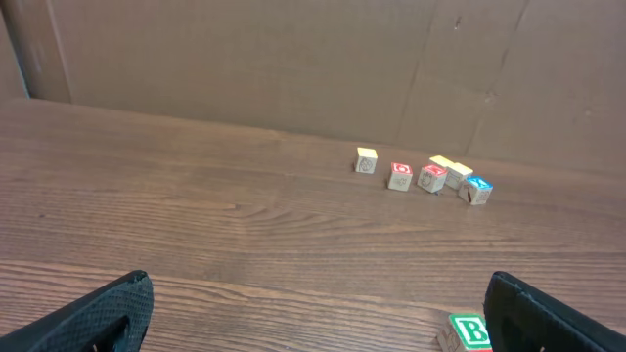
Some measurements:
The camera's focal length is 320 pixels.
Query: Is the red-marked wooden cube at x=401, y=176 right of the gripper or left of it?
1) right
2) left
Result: 1) right
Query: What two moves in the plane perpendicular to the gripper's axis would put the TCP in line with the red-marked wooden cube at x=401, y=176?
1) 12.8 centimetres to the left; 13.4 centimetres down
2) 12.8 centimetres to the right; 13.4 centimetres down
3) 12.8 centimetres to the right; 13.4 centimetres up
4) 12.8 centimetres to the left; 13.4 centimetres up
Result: 2) 12.8 centimetres to the right; 13.4 centimetres down
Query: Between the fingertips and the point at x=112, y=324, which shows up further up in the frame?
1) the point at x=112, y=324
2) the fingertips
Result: 2) the fingertips
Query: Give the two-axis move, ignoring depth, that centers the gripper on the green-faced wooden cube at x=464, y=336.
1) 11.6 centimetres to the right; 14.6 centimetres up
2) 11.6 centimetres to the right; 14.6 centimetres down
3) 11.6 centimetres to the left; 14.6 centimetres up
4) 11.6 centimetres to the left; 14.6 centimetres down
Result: 2) 11.6 centimetres to the right; 14.6 centimetres down
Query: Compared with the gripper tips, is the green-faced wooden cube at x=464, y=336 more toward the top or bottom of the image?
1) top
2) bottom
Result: 2) bottom
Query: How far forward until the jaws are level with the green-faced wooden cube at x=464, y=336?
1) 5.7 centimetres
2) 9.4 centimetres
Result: 2) 9.4 centimetres
